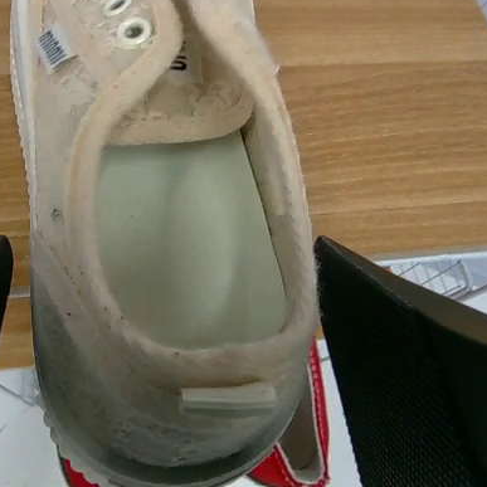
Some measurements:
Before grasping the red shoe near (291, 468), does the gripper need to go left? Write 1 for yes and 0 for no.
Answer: 0
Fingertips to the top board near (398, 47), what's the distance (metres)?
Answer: It measures 0.173 m.
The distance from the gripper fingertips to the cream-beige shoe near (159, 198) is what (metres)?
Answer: It's 0.032 m.
